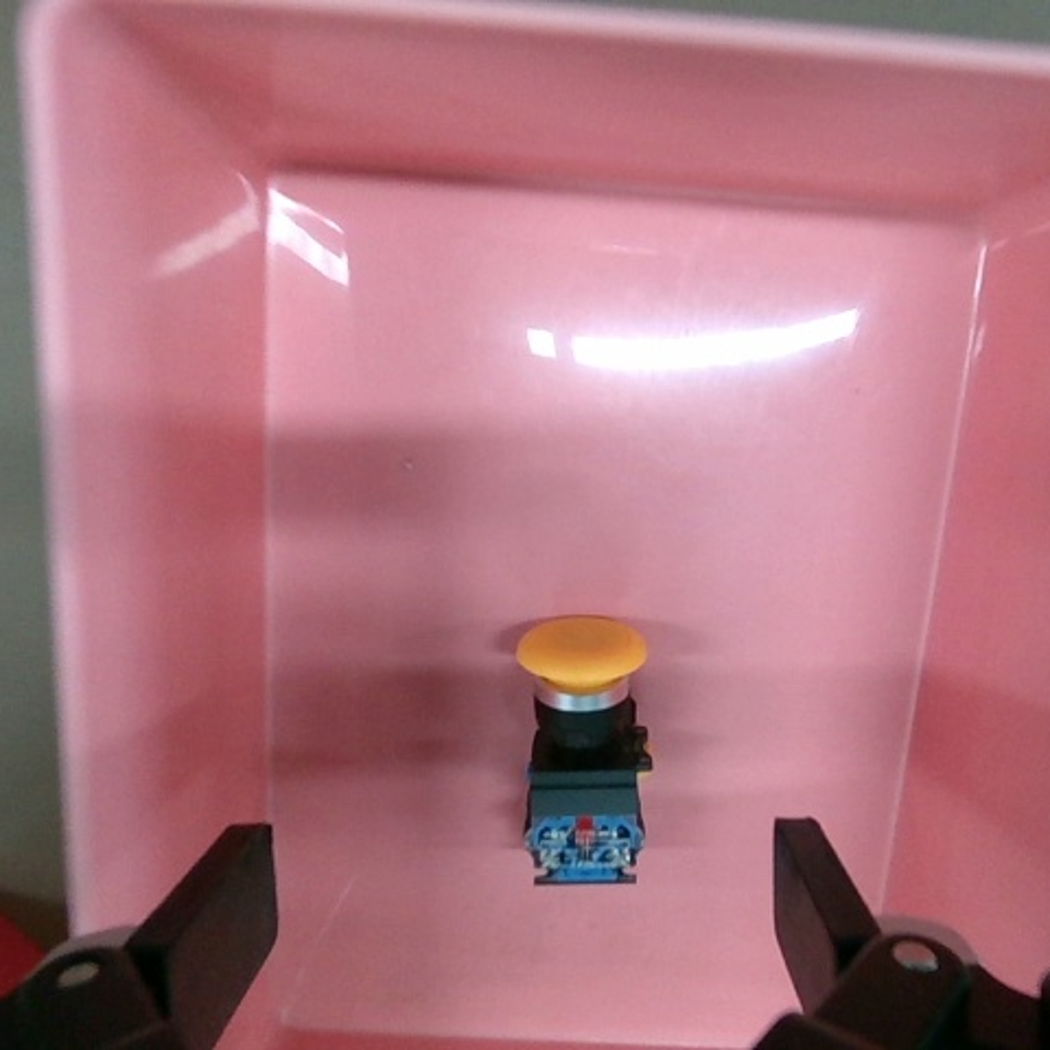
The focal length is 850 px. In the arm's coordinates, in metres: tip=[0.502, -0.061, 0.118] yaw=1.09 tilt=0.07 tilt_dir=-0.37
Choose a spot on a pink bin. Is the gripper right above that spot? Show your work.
Pink bin: pixel (817, 355)
Going straight down, the gripper lands at: (538, 675)
Offset right in the image: about 0.088 m
Offset up in the image: about 0.092 m
Image right, in the arm's axes = (cos(yaw), sin(yaw)) = (cos(1.09), sin(1.09)) = (0.462, 0.887)
Image up, in the arm's axes = (-sin(yaw), cos(yaw)) = (-0.887, 0.462)
Move = offset right * image right + offset up * image up = 0.088 * (0.462, 0.887) + 0.092 * (-0.887, 0.462) = (-0.041, 0.121) m
Goal = tip + move = (0.502, -0.061) + (-0.041, 0.121) = (0.461, 0.060) m
Length of the move = sqrt((-0.041)^2 + 0.121^2) = 0.128 m
Lined up (within 0.02 m)? 0.128 >= 0.02, so no
